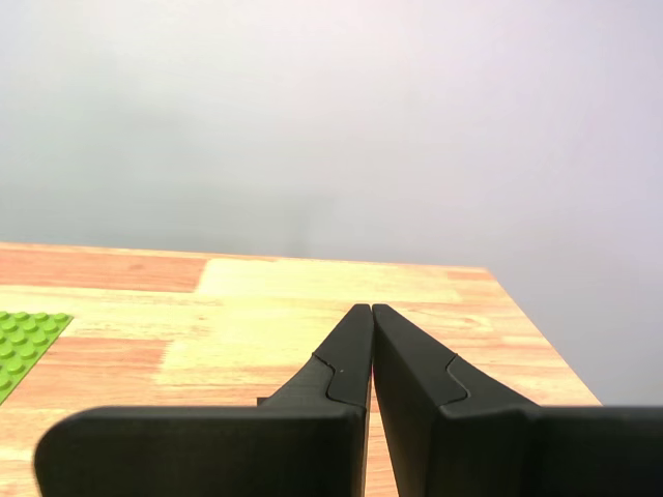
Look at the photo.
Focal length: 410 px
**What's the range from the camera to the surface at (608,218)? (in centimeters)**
approximately 109.1 centimeters

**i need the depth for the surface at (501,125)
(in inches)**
approximately 38.5 inches

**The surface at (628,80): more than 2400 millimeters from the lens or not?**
no

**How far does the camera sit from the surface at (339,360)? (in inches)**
approximately 2.8 inches

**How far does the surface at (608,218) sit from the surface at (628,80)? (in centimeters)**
approximately 35.0 centimeters

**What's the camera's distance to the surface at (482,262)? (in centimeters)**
approximately 113.2 centimeters

